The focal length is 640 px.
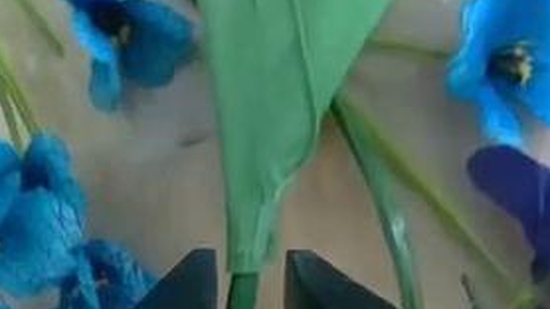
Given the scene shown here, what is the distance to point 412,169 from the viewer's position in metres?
0.121

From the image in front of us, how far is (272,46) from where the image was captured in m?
0.105

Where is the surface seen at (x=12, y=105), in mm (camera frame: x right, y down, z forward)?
(-53, -10, 124)

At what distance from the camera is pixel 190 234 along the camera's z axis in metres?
0.121

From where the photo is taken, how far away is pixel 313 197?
12.2 centimetres

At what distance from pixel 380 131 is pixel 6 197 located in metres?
0.068

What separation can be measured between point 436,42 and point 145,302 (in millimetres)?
75

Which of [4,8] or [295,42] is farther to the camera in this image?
[4,8]

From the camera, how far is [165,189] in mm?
122

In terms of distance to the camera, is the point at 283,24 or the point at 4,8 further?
the point at 4,8

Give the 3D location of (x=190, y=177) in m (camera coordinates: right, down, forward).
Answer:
(-0.016, 0.004, 0.122)

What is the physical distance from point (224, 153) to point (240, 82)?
0.012 metres

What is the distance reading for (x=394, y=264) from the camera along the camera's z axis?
0.120 m

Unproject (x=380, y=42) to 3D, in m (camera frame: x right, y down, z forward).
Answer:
(0.019, -0.021, 0.124)

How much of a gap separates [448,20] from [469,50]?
0.014 meters

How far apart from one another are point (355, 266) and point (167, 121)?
4.5 centimetres

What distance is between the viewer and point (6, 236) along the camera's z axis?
106 mm

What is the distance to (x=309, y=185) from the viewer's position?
12.2 cm

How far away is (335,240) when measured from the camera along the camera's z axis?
12.1cm

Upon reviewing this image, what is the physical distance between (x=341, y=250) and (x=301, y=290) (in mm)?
30
